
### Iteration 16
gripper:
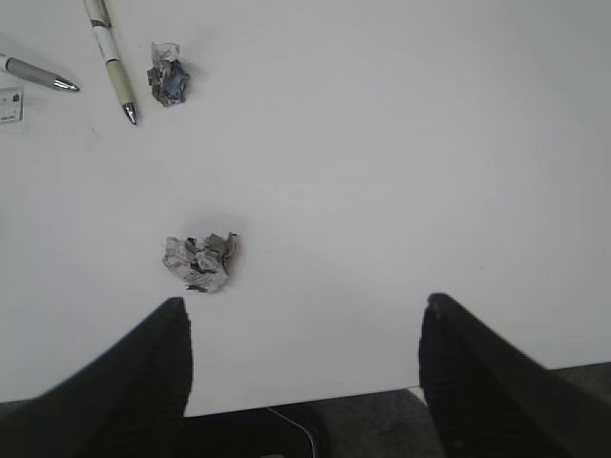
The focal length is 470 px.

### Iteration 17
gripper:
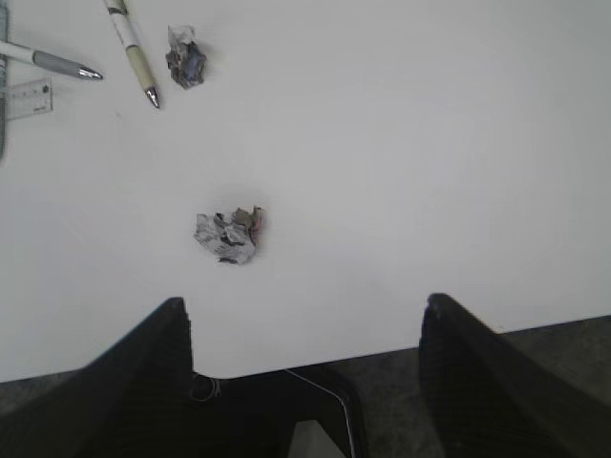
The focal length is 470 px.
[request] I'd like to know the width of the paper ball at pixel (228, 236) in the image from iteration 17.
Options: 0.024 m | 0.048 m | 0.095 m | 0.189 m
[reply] 0.048 m
